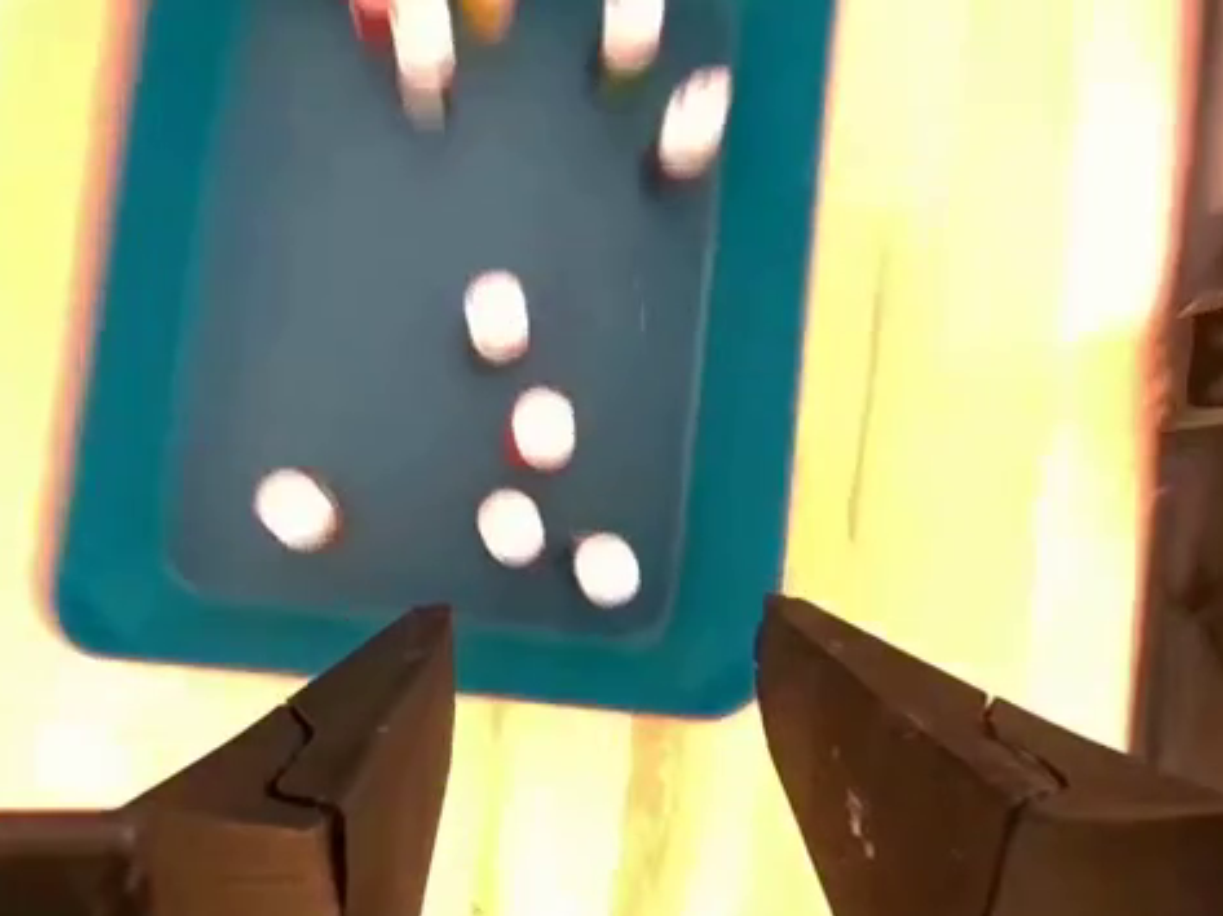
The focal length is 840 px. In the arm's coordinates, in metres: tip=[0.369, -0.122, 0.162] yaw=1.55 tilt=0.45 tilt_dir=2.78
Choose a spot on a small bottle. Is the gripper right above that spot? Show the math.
Small bottle: pixel (683, 151)
Going straight down, the gripper lands at: (476, 568)
Offset right in the image ~ 0.062 m
Offset up in the image ~ 0.129 m
Image right, in the arm's axes = (cos(yaw), sin(yaw)) = (cos(1.55), sin(1.55)) = (0.021, 1.000)
Image up, in the arm's axes = (-sin(yaw), cos(yaw)) = (-1.000, 0.021)
Move = offset right * image right + offset up * image up = 0.062 * (0.021, 1.000) + 0.129 * (-1.000, 0.021) = (-0.128, 0.065) m
New position = tip + move = (0.369, -0.122) + (-0.128, 0.065) = (0.241, -0.057) m
Length of the move = sqrt((-0.128)**2 + 0.065**2) = 0.144 m
Lined up (within 0.02 m)? 0.144 >= 0.02, so no
